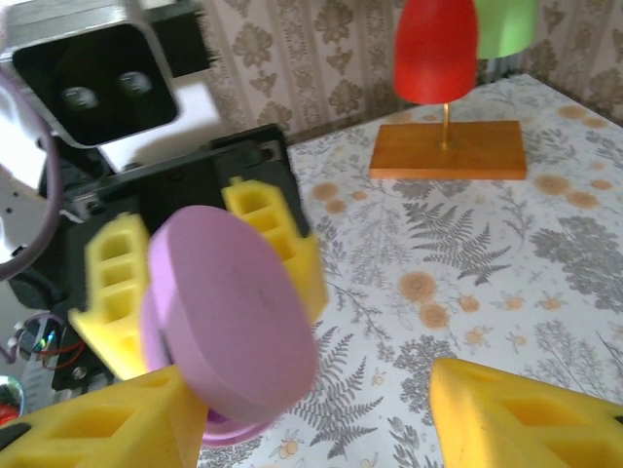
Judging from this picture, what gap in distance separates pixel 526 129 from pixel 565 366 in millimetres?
385

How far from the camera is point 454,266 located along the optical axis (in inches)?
17.15

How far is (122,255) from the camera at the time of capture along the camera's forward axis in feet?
0.449

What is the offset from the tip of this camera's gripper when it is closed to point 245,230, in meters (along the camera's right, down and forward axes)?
(-0.020, -0.036, 0.013)

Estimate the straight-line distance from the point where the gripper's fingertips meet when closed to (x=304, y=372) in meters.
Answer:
0.005

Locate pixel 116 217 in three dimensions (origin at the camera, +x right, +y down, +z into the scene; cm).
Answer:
(-7.8, -0.6, 14.8)

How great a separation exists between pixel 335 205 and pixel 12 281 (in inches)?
15.35

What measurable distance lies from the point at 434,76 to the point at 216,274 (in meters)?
0.339

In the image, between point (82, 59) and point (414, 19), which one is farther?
point (414, 19)

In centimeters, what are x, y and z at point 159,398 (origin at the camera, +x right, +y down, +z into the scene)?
(-3.0, 3.1, 7.2)

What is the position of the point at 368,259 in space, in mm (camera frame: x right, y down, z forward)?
(67, 32, 469)

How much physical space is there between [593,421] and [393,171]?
513 mm

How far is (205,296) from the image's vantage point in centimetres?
8.6

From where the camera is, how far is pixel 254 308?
94 mm

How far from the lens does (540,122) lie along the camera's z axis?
0.586 metres

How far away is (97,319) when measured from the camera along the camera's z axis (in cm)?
12.2

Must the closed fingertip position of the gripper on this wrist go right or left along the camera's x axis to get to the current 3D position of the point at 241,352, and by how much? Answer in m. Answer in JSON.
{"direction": "left", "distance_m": 0.017}

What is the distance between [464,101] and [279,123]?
0.339m

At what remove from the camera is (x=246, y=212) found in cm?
15.2

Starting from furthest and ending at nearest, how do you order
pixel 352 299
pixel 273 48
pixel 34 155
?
pixel 273 48, pixel 352 299, pixel 34 155

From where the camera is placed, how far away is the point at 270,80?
26.51 inches

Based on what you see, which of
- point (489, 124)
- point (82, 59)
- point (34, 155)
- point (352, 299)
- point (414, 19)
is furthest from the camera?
point (489, 124)

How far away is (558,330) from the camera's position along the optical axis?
1.188 ft

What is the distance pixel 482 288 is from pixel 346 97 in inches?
18.47

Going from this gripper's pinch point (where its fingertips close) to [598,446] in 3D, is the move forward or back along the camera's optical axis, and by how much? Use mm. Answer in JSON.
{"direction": "back", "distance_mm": 35}

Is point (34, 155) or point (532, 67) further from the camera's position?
point (532, 67)

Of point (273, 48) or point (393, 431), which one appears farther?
point (273, 48)
